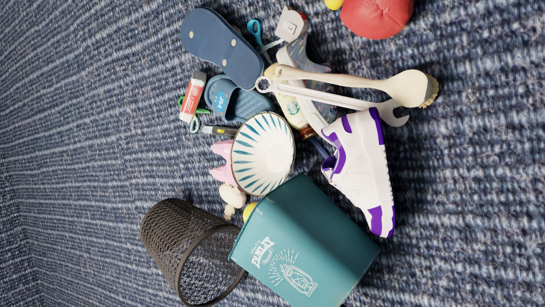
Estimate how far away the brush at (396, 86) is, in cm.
65.5
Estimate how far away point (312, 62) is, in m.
0.685
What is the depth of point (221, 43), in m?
0.847
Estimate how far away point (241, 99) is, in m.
0.864
